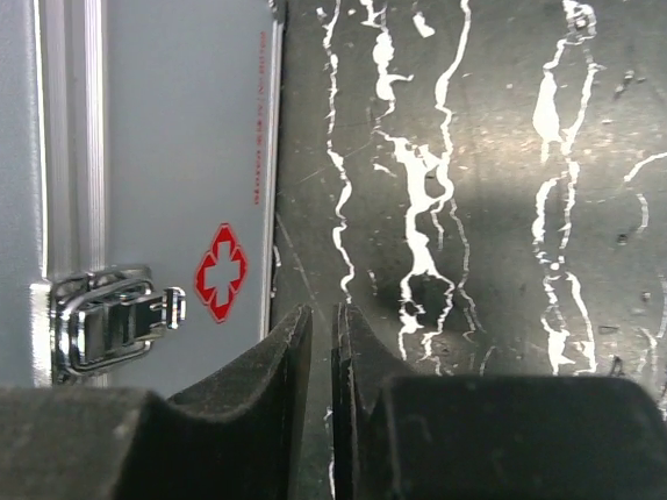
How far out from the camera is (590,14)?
0.580ft

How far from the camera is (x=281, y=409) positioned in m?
0.085

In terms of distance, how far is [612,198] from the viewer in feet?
0.595

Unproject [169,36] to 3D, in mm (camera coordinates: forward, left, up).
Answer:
(143, 51, 66)

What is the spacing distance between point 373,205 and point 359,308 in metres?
0.050

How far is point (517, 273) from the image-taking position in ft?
0.645

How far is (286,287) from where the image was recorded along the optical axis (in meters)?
0.232

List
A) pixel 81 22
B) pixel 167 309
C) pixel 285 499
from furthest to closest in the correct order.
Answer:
pixel 167 309
pixel 81 22
pixel 285 499

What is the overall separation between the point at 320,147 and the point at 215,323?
0.094 metres

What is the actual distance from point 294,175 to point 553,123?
0.383ft

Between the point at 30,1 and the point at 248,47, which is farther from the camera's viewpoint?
the point at 248,47

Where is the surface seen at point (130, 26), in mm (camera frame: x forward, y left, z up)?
(127, 56, 61)

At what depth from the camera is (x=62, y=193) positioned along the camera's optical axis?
0.364 ft

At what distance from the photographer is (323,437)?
23.6cm

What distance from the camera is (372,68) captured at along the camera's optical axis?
0.206 meters

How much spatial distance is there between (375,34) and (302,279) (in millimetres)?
118

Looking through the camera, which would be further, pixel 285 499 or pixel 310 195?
pixel 310 195

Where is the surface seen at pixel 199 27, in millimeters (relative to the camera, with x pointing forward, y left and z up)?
(157, 45, 75)

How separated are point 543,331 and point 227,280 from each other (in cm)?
13.8

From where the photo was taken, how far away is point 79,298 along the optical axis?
0.115m

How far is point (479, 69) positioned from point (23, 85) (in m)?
0.163

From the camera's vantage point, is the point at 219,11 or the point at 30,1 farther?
the point at 219,11

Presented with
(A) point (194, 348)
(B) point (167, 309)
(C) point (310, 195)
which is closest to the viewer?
(B) point (167, 309)
